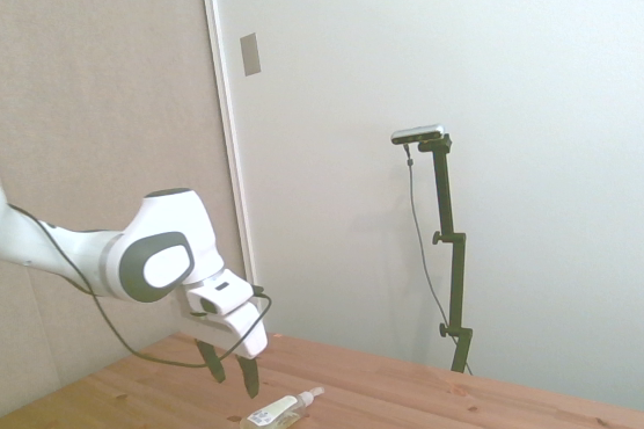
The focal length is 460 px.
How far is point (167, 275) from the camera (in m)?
0.59
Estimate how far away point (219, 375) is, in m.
0.80
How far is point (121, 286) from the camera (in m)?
0.57
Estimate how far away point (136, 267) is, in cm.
56.6
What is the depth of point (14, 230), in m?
0.55
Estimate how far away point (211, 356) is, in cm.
78.5
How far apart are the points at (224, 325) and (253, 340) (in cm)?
5.4
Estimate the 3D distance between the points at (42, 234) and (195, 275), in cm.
20.5
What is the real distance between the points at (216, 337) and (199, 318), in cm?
4.3
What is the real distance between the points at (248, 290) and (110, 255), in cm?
19.5
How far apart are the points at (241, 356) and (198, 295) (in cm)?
12.1
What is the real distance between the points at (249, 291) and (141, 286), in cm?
15.8
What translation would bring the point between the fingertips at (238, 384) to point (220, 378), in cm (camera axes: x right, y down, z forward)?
-3.2, -0.4, 2.4
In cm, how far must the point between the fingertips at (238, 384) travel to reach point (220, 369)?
4.4
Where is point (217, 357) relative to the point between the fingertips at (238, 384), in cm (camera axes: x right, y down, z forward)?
-3.7, -4.3, 1.3
